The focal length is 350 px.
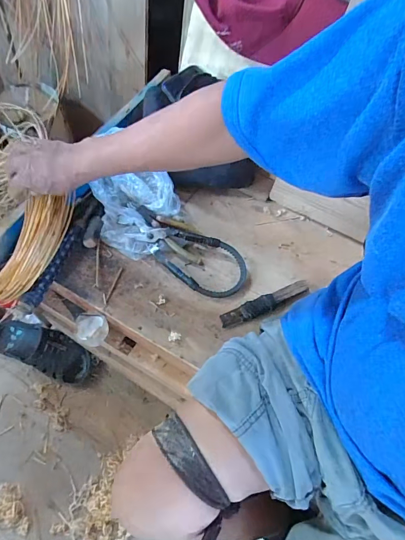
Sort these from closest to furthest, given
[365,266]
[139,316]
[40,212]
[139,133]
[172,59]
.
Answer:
[365,266] < [139,133] < [40,212] < [139,316] < [172,59]

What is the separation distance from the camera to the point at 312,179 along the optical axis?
339 mm

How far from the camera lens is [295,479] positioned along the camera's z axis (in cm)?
38.3

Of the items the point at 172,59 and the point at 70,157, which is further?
the point at 172,59

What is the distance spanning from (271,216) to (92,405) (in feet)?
1.826

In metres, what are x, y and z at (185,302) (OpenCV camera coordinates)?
(-0.030, 0.055, 0.584)

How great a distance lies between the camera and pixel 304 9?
0.581 metres

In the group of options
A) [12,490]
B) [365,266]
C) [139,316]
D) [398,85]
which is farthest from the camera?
[12,490]

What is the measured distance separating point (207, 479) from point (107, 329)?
0.960ft

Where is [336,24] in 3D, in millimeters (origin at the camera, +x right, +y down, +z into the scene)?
(91, -167, 247)

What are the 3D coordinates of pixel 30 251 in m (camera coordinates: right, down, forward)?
(-0.255, -0.026, 0.510)

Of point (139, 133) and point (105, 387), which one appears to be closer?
point (139, 133)

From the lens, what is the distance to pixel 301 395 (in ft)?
1.296

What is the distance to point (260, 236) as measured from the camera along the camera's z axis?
2.202 feet

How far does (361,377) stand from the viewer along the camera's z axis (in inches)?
13.09

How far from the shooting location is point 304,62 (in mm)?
271

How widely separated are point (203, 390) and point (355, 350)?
6.94 inches

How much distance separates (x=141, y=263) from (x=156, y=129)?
0.884ft

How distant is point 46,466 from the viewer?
697mm

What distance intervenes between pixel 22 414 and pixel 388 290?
772 mm

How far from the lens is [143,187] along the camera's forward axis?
24.82 inches

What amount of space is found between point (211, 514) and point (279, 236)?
0.466 meters

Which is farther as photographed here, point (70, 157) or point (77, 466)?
point (77, 466)
